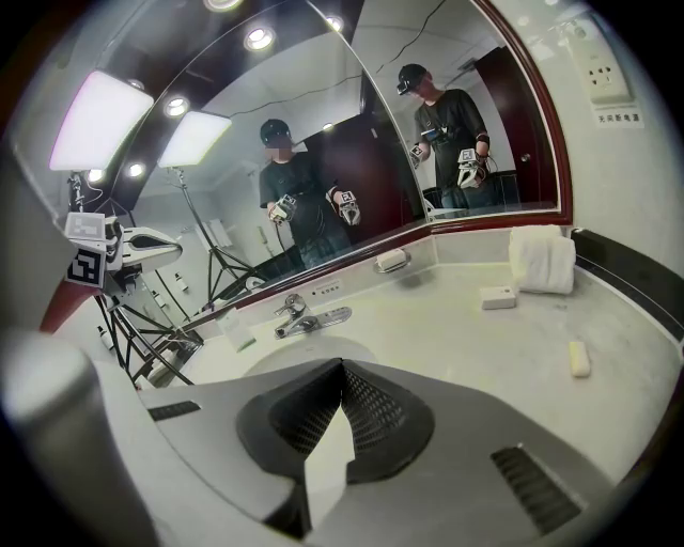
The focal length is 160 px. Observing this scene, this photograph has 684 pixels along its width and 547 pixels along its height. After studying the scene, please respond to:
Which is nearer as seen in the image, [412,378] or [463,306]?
[412,378]

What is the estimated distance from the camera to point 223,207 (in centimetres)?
170.8

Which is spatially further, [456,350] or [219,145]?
[219,145]

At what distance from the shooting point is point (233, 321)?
500mm

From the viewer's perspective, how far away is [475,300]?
11.46 inches

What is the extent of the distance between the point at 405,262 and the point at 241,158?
7.237 feet

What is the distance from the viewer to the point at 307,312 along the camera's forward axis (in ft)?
1.50

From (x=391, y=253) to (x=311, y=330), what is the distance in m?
0.32

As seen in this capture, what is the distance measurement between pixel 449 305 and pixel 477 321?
0.247 feet

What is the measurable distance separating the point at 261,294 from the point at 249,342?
18.1 centimetres

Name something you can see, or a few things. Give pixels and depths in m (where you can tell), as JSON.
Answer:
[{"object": "faucet", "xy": [304, 317], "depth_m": 0.437}, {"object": "folded towel", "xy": [545, 261]}, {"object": "soap bar", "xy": [577, 359]}, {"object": "small box", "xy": [498, 297]}]

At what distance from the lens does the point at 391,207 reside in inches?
62.96

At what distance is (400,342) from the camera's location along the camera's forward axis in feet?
0.99

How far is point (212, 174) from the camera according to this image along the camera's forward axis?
1.41 m

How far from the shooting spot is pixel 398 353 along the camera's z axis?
0.925 feet

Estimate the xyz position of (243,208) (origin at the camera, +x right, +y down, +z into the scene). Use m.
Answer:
(-1.256, -0.847, 1.735)

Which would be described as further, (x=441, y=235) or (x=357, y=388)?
(x=441, y=235)

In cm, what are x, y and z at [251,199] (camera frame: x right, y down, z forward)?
(-112.2, -94.4, 169.8)
